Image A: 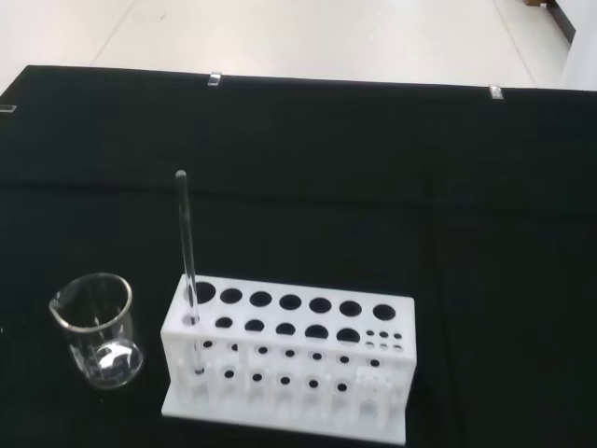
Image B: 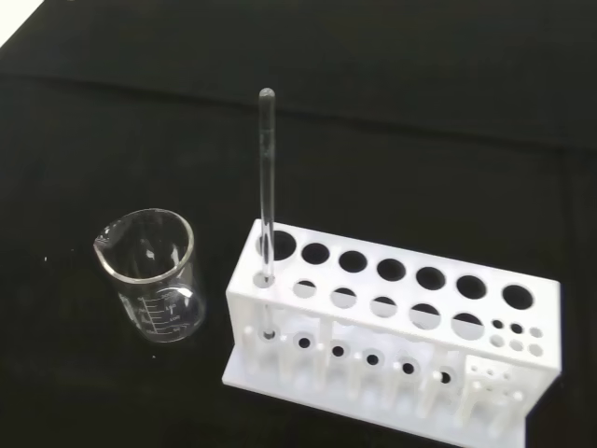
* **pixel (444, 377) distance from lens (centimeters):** 45.6
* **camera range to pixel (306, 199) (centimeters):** 57.6
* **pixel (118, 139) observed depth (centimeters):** 63.1
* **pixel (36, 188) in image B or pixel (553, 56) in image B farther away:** pixel (553, 56) in image B
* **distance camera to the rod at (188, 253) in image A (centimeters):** 47.3
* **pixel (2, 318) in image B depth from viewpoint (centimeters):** 48.8
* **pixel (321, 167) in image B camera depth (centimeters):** 60.5
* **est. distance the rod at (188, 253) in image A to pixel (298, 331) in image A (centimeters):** 12.2
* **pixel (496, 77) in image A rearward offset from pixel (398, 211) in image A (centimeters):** 189.6
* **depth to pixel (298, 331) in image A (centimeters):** 51.1
